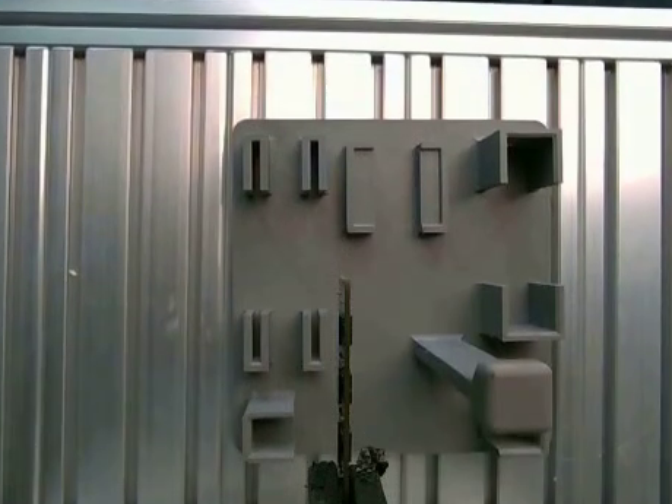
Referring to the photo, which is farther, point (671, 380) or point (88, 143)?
point (671, 380)

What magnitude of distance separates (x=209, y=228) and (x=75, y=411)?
14.8 centimetres

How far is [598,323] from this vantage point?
393 mm

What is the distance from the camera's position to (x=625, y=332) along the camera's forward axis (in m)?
0.394

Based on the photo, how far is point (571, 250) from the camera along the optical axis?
0.391 meters

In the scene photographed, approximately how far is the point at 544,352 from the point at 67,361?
0.311 meters

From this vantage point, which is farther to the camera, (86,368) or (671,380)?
(671,380)

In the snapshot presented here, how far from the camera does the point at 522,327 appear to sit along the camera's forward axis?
0.363m

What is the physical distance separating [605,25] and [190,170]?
295 millimetres

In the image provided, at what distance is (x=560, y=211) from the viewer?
0.391 meters

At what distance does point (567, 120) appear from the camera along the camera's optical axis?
0.394 metres

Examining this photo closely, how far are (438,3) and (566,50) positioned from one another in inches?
3.60

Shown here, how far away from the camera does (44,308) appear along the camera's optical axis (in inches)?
14.41

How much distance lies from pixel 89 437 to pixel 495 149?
0.315m

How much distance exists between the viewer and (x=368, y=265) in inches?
14.84

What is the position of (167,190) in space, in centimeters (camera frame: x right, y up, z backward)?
(-11.0, 4.0, -37.2)

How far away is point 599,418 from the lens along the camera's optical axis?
1.285 ft

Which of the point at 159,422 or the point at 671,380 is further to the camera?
the point at 671,380

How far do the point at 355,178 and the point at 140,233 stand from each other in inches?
5.64

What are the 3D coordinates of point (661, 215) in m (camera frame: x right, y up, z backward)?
(0.218, 0.025, -0.398)

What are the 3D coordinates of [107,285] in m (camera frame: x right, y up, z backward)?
(-0.149, -0.022, -0.369)
